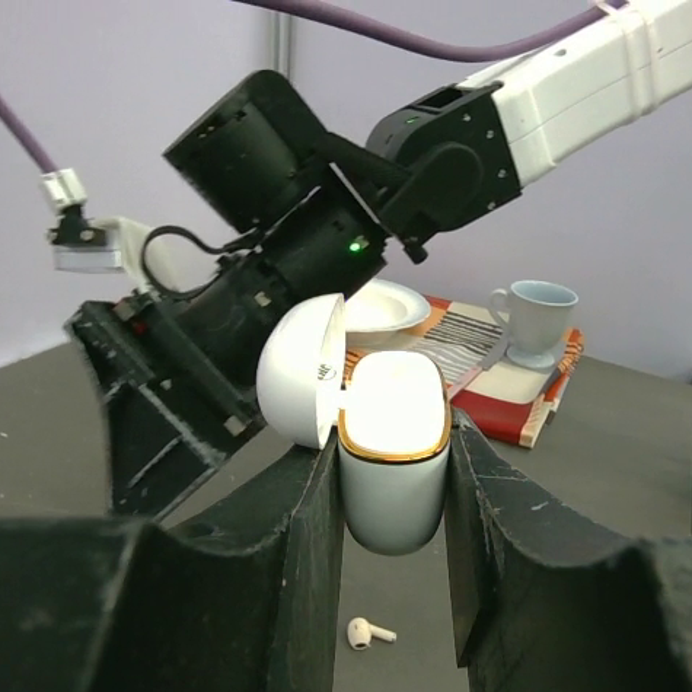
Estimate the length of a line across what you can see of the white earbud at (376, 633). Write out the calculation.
Physical size ≈ 3.1 cm
Opposite edges: (347, 633), (394, 633)
Size in the image = 394 - 347 = 47 px
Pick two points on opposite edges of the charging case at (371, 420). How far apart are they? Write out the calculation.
Physical size ≈ 5.2 cm
Opposite edges: (290, 312), (442, 513)
Size in the image = sqrt((442 - 290)^2 + (513 - 312)^2) = 252 px
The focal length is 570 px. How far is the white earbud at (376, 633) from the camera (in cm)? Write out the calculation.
Distance = focal length * physical size / size in the image = 570 * 3.1 / 47 = 37.6 cm
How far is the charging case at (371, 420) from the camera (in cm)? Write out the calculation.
Distance = focal length * physical size / size in the image = 570 * 5.2 / 252 = 11.8 cm
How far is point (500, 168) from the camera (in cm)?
28.8
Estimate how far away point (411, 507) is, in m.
0.110
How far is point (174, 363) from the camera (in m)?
0.282
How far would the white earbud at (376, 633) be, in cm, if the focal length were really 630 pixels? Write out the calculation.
Distance = focal length * physical size / size in the image = 630 * 3.1 / 47 = 41.6 cm
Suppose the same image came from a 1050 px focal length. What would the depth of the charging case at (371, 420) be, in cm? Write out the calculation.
Distance = focal length * physical size / size in the image = 1050 * 5.2 / 252 = 21.7 cm
